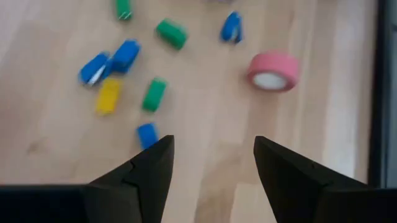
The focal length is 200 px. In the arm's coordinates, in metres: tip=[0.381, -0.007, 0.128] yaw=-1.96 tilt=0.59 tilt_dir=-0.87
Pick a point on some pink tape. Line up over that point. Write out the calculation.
Pink tape: pixel (273, 70)
Where the gripper would land: (172, 144)
Offset right in the image ≈ 0.106 m
Offset up in the image ≈ 0.084 m
Image right, in the arm's axes = (cos(yaw), sin(yaw)) = (cos(-1.96), sin(-1.96)) = (-0.379, -0.925)
Image up, in the arm's axes = (-sin(yaw), cos(yaw)) = (0.925, -0.379)
Move = offset right × image right + offset up × image up = 0.106 × (-0.379, -0.925) + 0.084 × (0.925, -0.379) = (0.038, -0.130) m
Target = tip + move = (0.381, -0.007) + (0.038, -0.130) = (0.419, -0.137) m
Length of the move = √(0.038² + (-0.130)²) = 0.135 m
Lined up before moving (within 0.02 m)? 0.135 ≥ 0.02, so no
